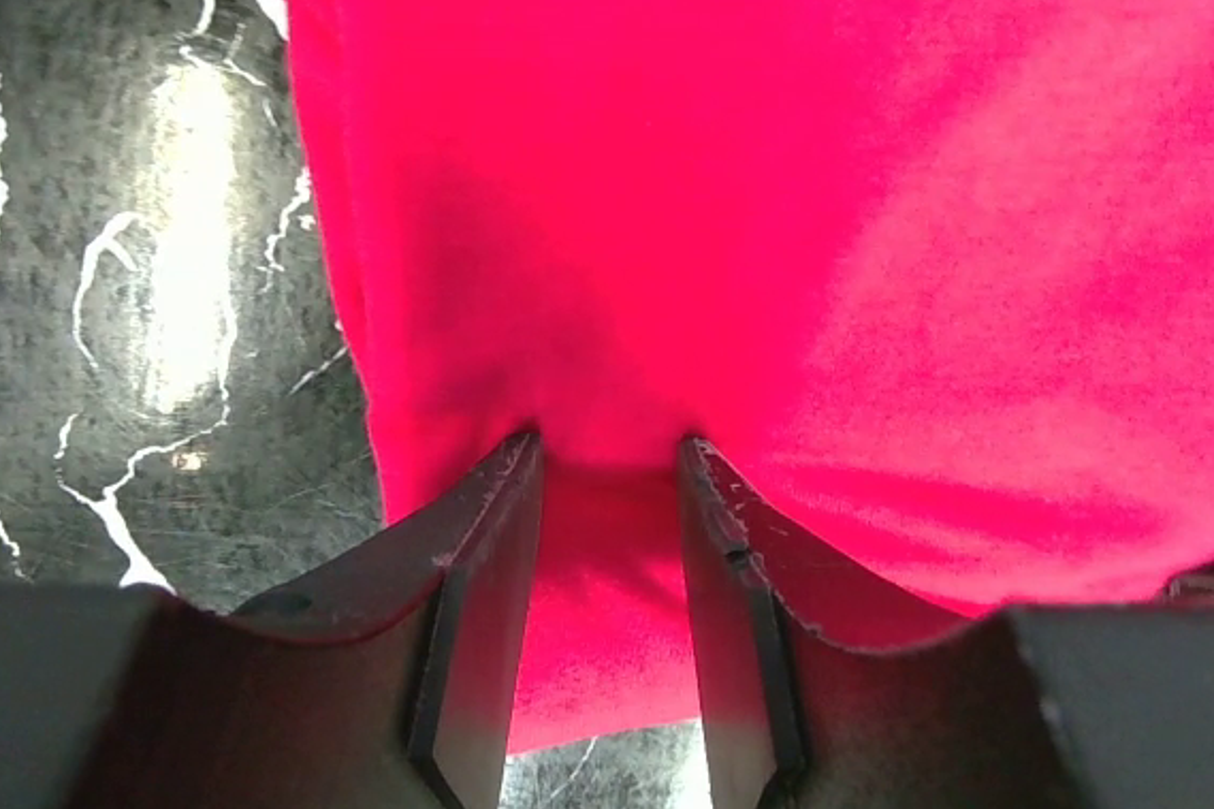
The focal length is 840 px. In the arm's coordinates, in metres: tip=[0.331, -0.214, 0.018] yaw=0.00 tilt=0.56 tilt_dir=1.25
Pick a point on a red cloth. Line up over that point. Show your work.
Red cloth: at (856, 161)
Spot straight below the gripper: (597, 455)
Error right in the picture ≈ 0.041 m
Error up in the picture ≈ 0.053 m
Picture right, in the arm's axes = (cos(yaw), sin(yaw)) = (cos(0.00), sin(0.00)) = (1.000, 0.000)
Picture up, in the arm's axes = (-sin(yaw), cos(yaw)) = (0.000, 1.000)
Move = error right × picture right + error up × picture up = 0.041 × (1.000, 0.000) + 0.053 × (0.000, 1.000) = (0.041, 0.053) m
New position = tip + move = (0.331, -0.214) + (0.041, 0.053) = (0.372, -0.161) m
Length of the move = √(0.041² + 0.053²) = 0.067 m
Lined up already (within 0.02 m)? 0.067 ≥ 0.02, so no
